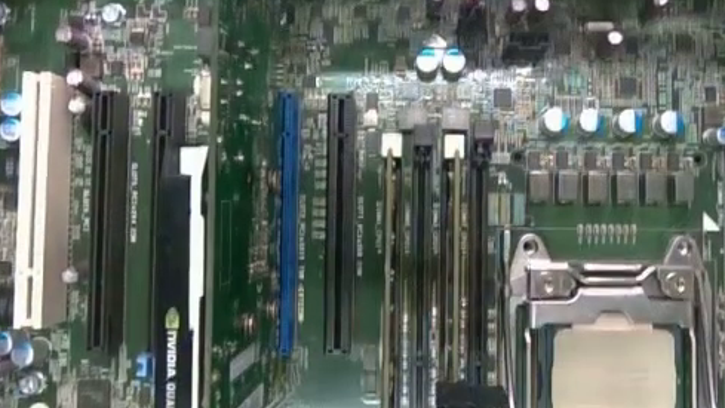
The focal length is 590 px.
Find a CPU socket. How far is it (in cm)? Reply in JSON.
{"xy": [611, 379], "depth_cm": 20.3}
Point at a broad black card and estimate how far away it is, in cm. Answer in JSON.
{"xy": [178, 325], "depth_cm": 14.0}
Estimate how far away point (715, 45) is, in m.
0.217
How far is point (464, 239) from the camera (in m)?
0.210
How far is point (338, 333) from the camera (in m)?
0.206
